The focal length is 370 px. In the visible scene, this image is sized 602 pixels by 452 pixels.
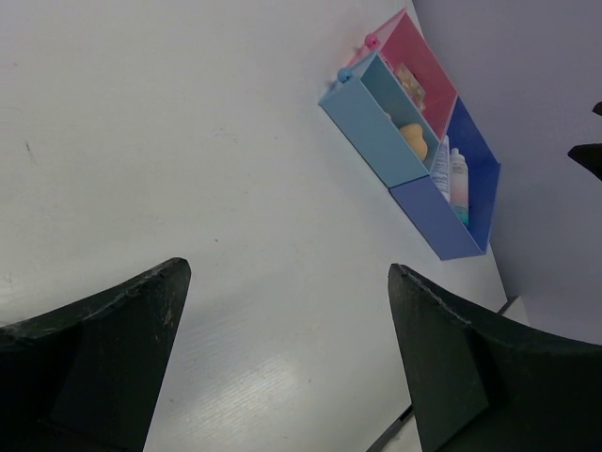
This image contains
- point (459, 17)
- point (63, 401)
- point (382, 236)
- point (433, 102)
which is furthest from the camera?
point (459, 17)

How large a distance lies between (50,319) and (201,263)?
258mm

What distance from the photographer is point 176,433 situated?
294 millimetres

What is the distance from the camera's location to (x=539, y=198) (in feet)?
2.359

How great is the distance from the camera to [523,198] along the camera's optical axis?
2.422 ft

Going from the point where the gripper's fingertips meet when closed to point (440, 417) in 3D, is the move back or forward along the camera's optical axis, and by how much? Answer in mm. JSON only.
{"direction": "back", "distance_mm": 56}

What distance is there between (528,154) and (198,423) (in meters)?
0.735

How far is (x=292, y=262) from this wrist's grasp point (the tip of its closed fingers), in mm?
260

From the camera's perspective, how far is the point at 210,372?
323 mm

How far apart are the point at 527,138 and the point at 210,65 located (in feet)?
2.039

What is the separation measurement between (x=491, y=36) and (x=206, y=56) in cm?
59.9

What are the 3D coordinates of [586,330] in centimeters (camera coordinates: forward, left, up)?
(71.9, -56.1, -20.0)

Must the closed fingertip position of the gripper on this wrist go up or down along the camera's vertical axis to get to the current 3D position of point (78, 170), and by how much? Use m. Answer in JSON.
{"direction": "up", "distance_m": 0.063}

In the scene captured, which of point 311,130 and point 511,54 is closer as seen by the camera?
point 311,130

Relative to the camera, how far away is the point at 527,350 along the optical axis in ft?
0.200

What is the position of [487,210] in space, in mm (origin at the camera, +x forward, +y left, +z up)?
(620, -315, 32)

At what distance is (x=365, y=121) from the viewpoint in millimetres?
483

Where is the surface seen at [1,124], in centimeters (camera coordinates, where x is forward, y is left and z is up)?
(26.2, 21.5, 7.5)

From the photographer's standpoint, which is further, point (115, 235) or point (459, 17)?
point (459, 17)

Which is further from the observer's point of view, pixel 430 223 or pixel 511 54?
pixel 511 54

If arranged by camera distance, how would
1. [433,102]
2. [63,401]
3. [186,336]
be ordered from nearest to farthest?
[63,401] < [186,336] < [433,102]

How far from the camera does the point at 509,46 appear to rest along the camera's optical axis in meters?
0.694

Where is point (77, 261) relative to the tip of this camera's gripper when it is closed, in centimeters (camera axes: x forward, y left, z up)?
(12.6, 16.2, -0.7)

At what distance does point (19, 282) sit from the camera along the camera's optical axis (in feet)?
0.821

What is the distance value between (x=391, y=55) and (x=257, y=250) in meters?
0.445

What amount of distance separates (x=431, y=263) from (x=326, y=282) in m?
0.240

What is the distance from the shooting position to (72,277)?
0.889 ft
